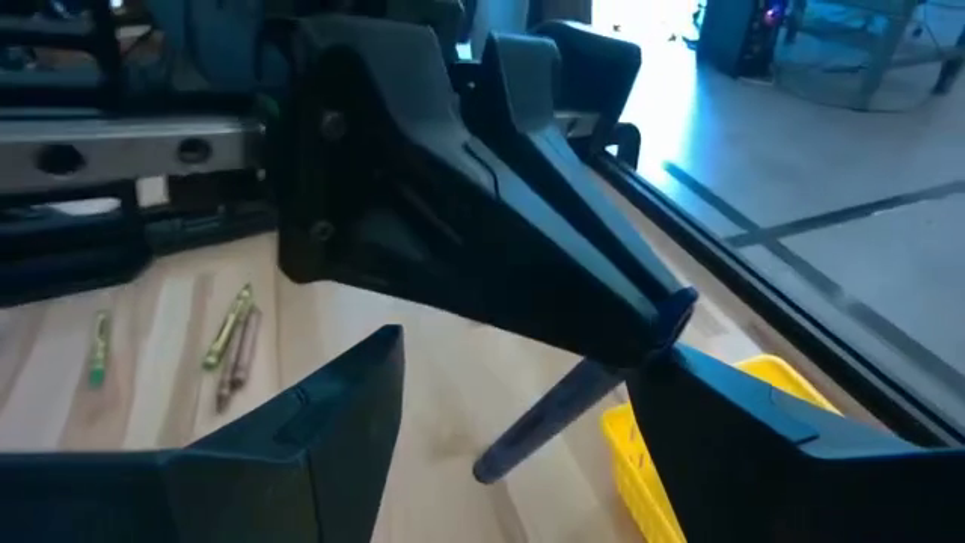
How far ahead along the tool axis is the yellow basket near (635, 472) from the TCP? About 8.3 cm.
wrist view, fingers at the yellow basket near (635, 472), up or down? Camera frame says down.
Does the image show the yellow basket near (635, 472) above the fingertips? No.
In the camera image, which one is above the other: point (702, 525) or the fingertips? In the camera image, the fingertips are above point (702, 525).
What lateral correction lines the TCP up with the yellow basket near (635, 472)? Close to 6.2 cm right.
